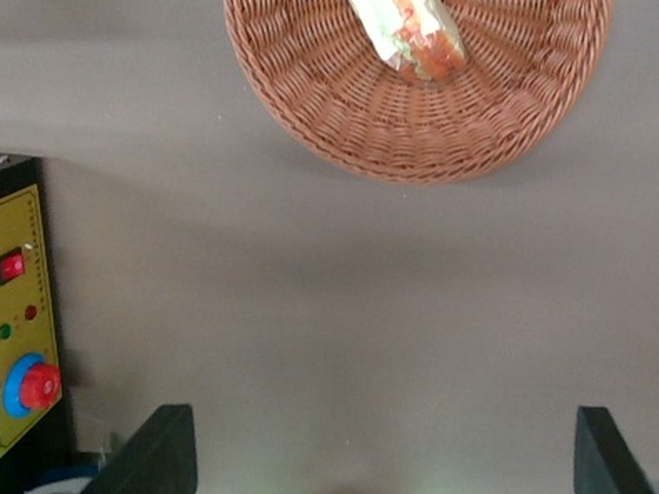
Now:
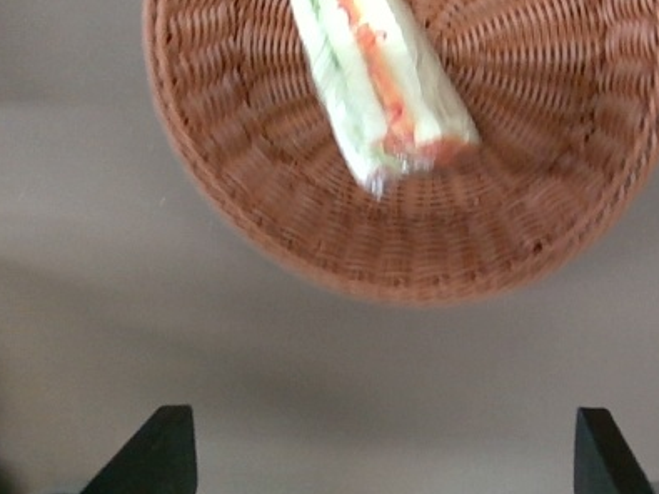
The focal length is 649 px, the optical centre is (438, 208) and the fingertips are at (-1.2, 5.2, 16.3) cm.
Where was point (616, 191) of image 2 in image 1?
[566, 91]
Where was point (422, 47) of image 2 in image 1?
out of view
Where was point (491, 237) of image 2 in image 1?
[475, 136]
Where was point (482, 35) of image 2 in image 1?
out of view
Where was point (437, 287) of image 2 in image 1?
[434, 170]
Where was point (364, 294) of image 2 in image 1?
[378, 175]
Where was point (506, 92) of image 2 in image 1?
[485, 24]
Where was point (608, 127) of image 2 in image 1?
[560, 48]
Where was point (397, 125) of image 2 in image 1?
[409, 22]
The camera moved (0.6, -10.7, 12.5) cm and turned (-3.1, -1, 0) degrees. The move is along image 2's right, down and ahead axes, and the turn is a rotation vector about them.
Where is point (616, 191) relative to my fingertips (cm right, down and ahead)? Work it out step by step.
Same point in image 1: (566, 91)
Lens distortion: small
Corrected for the turn = (566, 91) rotated by (3.1, 1, 0) degrees = (579, 54)
Disparity in y = 54 - 191 = -137 px
Pixels from centre = 54 - 208 = -154 px
Depth = (focal length * move down - pixels from centre * move ahead) / disparity = (649 * (-10.7) - (-154) * 12.5) / (-137) = (-6944.3 - (-1925)) / (-137) = -5019.3 / (-137) = 36.6 cm
Right of the camera = (x - centre x) * depth / focal length = (616 - 438) * 36.6 / 649 = 10.0 cm
Down from the camera = (y - centre y) * depth / focal length = (191 - 208) * 36.6 / 649 = -1.0 cm
From the fingertips = (right, down, depth) - fingertips = (10.0, -1.0, 36.6) - (-1.2, 5.2, 16.3) = (11.2, -6.2, 20.3) cm
Between the fingers? no
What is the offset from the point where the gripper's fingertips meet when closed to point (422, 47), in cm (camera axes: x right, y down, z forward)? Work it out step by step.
Same point in image 1: out of view, so can't triangulate
Depth by eye ~ 31.8 cm
Right of the camera = (x - centre x) * depth / focal length = (422 - 438) * 31.8 / 649 = -0.8 cm
Down from the camera = (y - centre y) * depth / focal length = (47 - 208) * 31.8 / 649 = -7.9 cm
From the fingertips = (right, down, depth) - fingertips = (-0.8, -7.9, 31.8) - (-1.2, 5.2, 16.3) = (0.4, -13.1, 15.5) cm
Between the fingers? no
